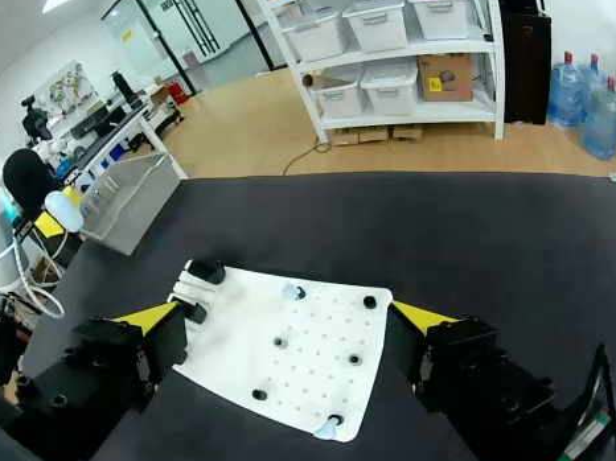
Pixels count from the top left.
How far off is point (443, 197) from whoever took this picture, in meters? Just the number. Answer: 0.326
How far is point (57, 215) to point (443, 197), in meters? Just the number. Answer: 0.441
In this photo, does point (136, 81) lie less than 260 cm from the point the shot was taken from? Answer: no
